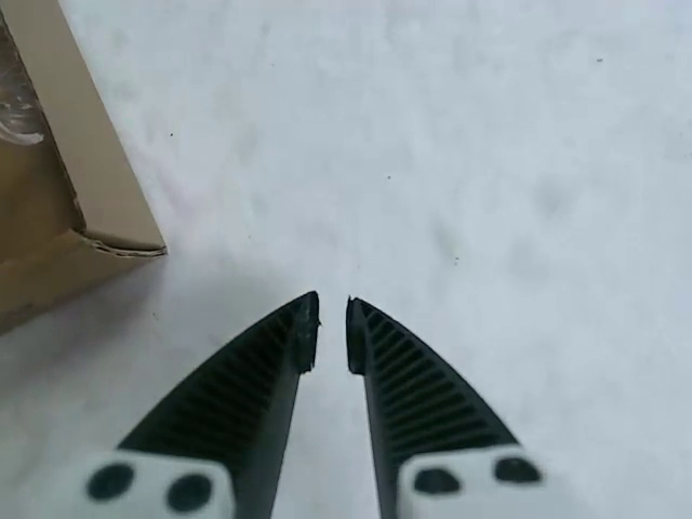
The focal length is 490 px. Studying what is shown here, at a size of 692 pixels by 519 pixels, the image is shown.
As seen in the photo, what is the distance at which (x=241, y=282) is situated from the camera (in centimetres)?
16.9

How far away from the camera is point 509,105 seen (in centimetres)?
16.9

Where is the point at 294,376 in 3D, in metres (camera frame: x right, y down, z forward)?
(-0.015, 0.028, 0.116)

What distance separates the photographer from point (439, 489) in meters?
0.075

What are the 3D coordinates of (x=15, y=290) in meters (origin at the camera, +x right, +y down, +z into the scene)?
(-0.091, 0.008, 0.130)

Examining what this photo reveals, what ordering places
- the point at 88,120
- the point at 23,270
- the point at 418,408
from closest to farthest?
the point at 418,408 < the point at 23,270 < the point at 88,120

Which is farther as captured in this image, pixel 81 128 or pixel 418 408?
pixel 81 128

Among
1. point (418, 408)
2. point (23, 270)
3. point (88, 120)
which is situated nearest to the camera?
point (418, 408)

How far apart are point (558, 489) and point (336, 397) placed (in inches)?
3.92

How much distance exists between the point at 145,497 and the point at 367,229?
113 mm

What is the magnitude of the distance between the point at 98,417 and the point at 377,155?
0.435 ft

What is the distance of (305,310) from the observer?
0.420 feet

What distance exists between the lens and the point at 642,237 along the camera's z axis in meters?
0.164

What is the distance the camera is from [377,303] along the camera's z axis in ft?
0.548

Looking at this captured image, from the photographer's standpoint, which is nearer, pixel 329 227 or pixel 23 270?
pixel 23 270

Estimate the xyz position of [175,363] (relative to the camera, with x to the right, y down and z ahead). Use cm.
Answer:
(-6.2, 3.6, 16.9)

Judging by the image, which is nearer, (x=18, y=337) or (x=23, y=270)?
(x=23, y=270)

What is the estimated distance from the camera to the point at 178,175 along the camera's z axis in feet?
0.568

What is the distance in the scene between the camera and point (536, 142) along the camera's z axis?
0.168 m

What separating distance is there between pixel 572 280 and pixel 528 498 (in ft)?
0.353

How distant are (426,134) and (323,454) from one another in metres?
0.115

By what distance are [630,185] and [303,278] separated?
0.116m

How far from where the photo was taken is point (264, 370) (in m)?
0.105
